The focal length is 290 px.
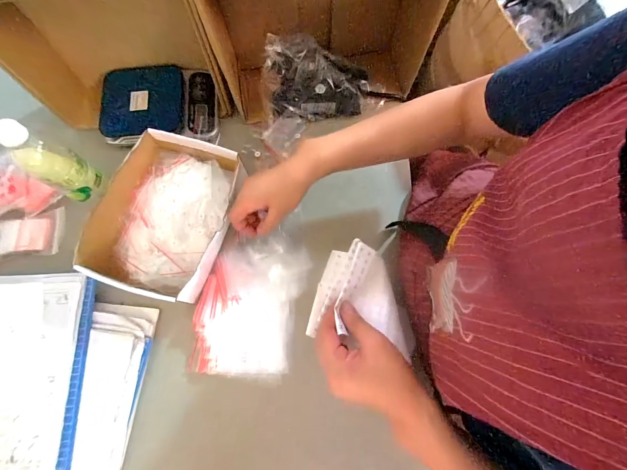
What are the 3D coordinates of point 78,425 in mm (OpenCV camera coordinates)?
(-311, 252, 385)

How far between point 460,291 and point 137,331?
42.8 centimetres

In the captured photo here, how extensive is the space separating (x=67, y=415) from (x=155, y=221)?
0.28 m

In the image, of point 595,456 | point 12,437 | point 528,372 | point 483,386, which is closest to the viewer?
point 595,456

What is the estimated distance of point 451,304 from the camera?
26.0 cm

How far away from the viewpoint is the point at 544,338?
184 millimetres

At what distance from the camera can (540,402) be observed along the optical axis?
18.1 centimetres

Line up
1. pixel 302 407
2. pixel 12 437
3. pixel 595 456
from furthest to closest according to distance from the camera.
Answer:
pixel 302 407 → pixel 12 437 → pixel 595 456

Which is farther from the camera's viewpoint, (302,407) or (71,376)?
(302,407)

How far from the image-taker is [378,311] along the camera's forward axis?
348mm

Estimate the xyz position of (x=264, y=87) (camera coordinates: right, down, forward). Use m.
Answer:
(-0.079, -0.238, 0.469)

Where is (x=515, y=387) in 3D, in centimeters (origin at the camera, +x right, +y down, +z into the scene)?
(13.6, 10.3, 19.6)

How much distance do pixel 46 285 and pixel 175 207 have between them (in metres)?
0.21

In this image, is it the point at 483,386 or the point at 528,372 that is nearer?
the point at 528,372

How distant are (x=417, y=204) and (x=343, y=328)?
0.25m

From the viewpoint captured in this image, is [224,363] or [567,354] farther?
[224,363]

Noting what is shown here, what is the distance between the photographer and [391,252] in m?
0.44

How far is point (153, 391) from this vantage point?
1.369ft

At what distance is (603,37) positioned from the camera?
0.24m

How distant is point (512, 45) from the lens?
0.46 m

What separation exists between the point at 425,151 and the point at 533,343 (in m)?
0.28

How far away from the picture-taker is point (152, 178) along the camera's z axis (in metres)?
0.48

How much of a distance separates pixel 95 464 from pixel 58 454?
0.05 meters
